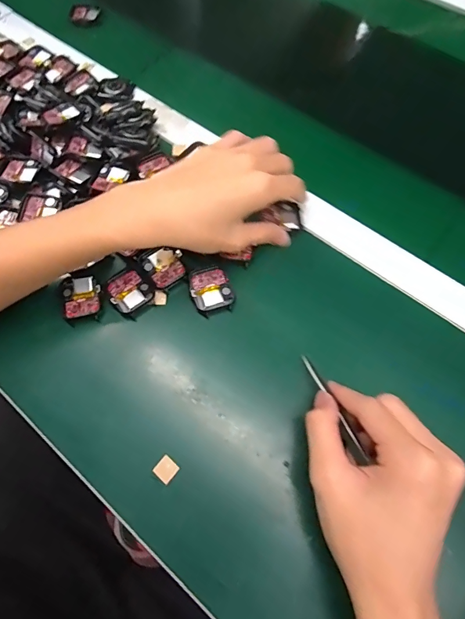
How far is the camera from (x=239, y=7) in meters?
0.77

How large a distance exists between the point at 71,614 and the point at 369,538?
36.9 centimetres

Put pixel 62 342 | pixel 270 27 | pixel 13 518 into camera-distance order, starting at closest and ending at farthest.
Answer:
pixel 62 342
pixel 13 518
pixel 270 27

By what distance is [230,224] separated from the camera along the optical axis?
31.5cm

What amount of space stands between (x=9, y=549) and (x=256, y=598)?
11.71 inches

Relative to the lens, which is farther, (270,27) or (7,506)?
(270,27)

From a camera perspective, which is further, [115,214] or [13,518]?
[13,518]

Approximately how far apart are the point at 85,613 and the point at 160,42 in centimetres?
72.2

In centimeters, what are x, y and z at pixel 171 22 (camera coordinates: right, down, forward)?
(-14.1, -66.3, 83.8)

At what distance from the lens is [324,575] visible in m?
0.28

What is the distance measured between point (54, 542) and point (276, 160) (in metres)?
0.48

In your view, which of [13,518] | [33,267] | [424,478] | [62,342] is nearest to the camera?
[424,478]

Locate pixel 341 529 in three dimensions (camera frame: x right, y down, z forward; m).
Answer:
(0.066, 0.135, 0.250)

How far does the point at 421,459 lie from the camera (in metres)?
0.23

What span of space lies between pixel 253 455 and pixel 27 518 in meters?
0.30

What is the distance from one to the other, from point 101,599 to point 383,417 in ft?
1.29

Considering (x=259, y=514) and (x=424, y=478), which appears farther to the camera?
(x=259, y=514)

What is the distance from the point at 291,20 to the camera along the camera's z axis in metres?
0.75

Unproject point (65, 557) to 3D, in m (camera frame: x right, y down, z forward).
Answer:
(-0.191, 0.279, 0.443)

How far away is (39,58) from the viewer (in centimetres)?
46.3

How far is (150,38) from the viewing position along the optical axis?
52.2cm

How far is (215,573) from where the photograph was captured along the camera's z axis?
298 millimetres

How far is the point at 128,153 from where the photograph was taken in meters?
0.39
